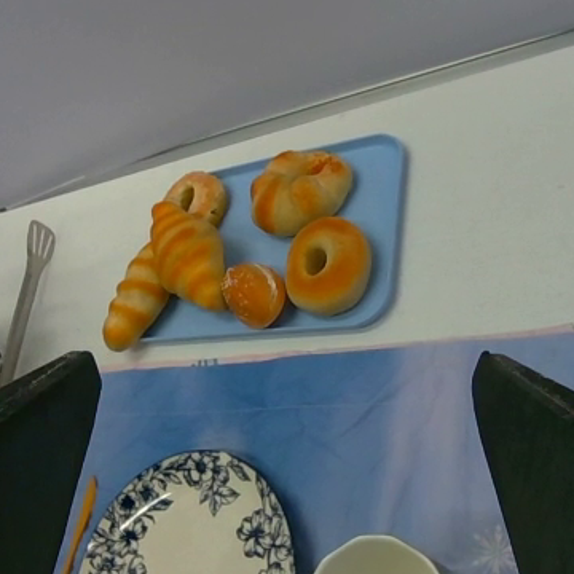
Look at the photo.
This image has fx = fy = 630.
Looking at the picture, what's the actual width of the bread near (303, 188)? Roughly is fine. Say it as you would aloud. Ninety-eight millimetres
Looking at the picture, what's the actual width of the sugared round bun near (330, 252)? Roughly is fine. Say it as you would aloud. Seventy-seven millimetres
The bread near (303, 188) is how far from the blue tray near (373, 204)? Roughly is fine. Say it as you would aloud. Seventy millimetres
